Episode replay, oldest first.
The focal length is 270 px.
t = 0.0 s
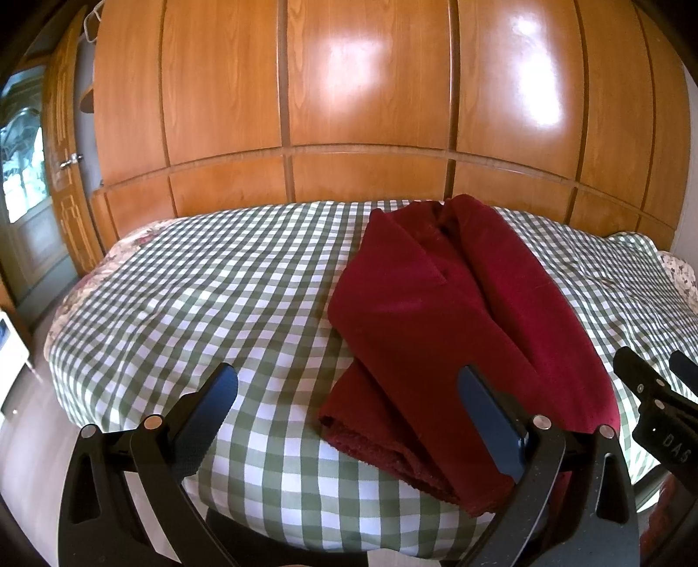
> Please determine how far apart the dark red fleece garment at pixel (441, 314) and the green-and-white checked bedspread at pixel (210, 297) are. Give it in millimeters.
240 millimeters
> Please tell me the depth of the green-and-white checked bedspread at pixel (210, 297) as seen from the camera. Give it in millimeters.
277 millimeters
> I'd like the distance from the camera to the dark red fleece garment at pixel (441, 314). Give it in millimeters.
195 millimeters
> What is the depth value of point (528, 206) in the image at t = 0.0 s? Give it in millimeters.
558 millimeters
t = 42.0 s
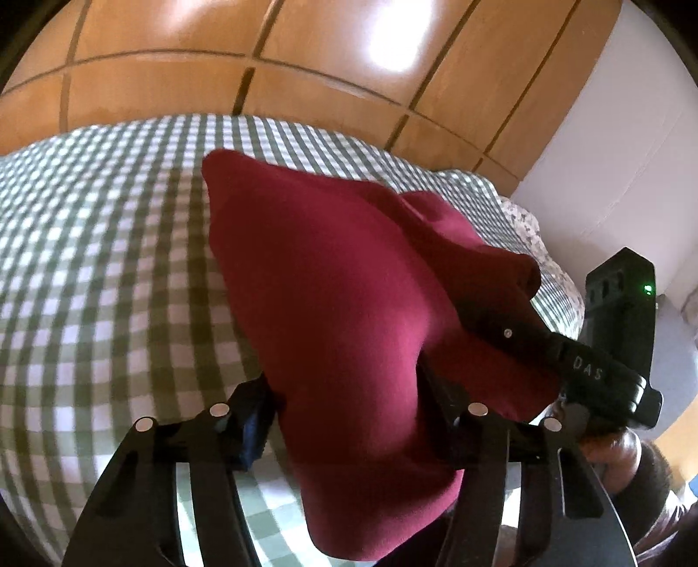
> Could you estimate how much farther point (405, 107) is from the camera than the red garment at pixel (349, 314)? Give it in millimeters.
464 millimeters
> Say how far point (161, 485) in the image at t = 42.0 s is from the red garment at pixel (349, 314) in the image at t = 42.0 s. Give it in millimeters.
85 millimeters
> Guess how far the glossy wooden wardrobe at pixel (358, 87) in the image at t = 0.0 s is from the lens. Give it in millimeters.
441 millimeters
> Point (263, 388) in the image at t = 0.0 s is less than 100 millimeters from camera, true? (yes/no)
no
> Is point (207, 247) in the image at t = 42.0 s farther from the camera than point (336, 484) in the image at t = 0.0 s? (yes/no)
yes
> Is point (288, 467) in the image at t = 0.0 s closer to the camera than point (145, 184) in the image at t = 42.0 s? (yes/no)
yes
